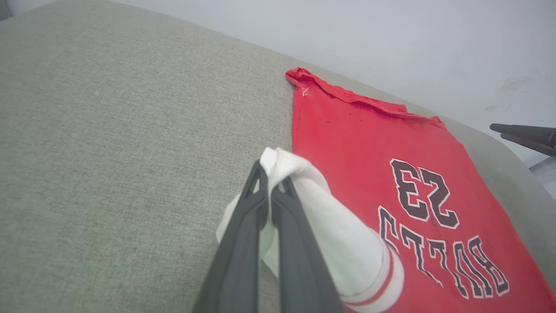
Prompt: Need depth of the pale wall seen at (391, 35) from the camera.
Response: about 541 mm

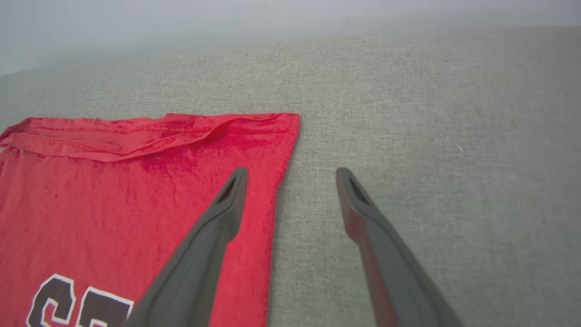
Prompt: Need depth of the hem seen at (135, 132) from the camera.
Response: about 215 mm

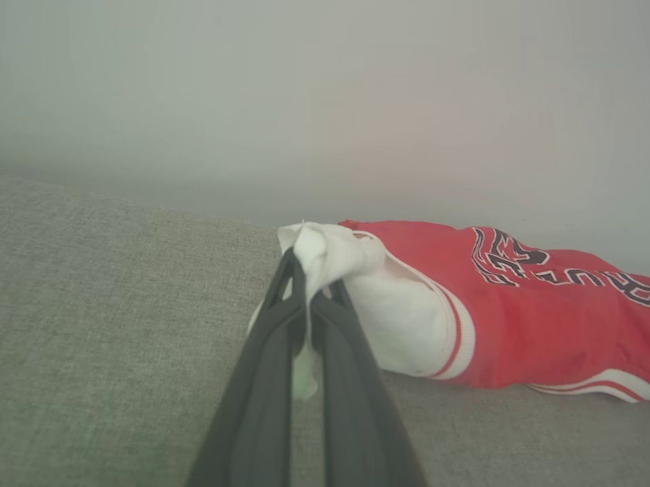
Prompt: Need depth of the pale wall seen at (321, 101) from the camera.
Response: about 321 mm

